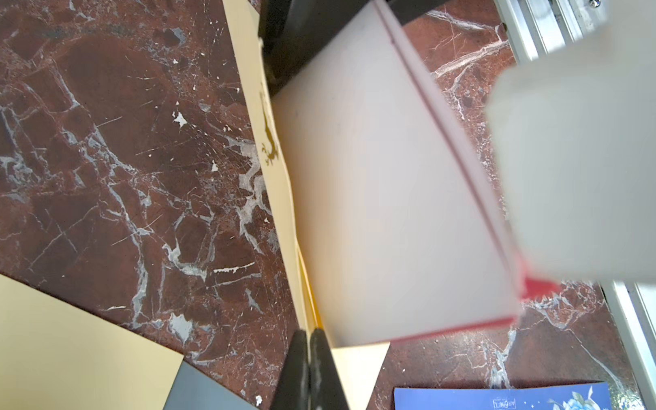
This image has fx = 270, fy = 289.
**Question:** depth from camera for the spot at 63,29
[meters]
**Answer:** 0.224 m

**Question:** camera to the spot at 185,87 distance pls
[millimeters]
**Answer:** 228 mm

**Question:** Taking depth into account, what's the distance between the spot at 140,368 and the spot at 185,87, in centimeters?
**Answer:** 21.3 cm

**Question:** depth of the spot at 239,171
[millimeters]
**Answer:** 225 mm

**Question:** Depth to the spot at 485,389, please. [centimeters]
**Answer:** 21.9 cm

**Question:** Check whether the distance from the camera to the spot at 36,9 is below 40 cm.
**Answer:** yep

